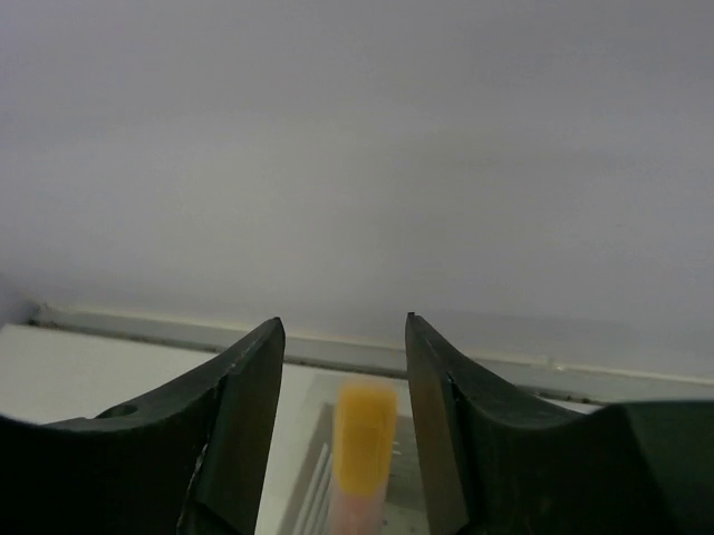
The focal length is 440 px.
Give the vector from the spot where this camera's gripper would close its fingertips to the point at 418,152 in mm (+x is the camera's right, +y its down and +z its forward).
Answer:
(41, -90, 115)

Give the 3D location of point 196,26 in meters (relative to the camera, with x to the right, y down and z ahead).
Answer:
(-0.091, -0.137, 0.245)

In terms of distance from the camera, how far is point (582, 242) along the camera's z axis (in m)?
0.277

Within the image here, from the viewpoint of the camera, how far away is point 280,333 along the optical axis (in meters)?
0.143

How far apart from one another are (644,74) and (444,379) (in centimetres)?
19.8

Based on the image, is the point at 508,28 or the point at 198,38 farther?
the point at 198,38

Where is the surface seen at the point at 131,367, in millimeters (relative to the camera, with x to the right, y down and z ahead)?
(-229, 97, 441)

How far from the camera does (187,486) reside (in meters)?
0.068

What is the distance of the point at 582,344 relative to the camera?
34.3 centimetres

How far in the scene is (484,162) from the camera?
257 millimetres

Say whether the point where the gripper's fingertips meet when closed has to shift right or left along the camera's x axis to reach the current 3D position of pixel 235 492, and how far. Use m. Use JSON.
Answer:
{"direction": "left", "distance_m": 0.021}

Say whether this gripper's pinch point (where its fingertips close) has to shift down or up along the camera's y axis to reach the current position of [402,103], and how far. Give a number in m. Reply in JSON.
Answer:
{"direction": "up", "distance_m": 0.113}

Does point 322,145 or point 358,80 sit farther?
point 322,145

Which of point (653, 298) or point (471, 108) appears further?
point (653, 298)

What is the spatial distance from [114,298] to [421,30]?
1.458 ft

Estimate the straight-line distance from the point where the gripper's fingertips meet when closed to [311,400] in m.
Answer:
0.086

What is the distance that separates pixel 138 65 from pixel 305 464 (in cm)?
25.5

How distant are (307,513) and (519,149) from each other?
216mm

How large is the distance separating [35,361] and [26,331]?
63mm

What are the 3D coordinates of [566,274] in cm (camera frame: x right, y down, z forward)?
(14.1, 0.3, 29.9)

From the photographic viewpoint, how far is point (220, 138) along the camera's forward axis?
29.7 centimetres

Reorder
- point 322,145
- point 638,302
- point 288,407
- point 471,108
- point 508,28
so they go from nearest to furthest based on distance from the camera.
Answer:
point 508,28
point 471,108
point 322,145
point 638,302
point 288,407

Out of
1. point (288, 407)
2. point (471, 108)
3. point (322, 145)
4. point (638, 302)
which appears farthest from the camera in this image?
point (288, 407)

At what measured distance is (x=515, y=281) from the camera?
12.45 inches

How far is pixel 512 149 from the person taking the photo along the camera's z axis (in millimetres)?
248

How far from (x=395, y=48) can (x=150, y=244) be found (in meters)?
0.292

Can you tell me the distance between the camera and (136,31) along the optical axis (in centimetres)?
25.7
